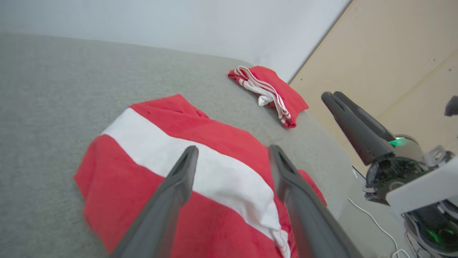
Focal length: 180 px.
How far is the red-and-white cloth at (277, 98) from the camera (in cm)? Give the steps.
Actual size ≈ 16.1 cm
Edge pixels: (242, 66), (297, 116)
Apparent size = √((297 - 242)² + (116 - 66)²) = 74 px
Distance from the camera = focal length · actual size / apparent size = 180 · 16.1 / 74 = 39.2 cm
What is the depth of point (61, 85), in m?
0.20
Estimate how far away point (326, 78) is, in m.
1.20
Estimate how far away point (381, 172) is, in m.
0.15
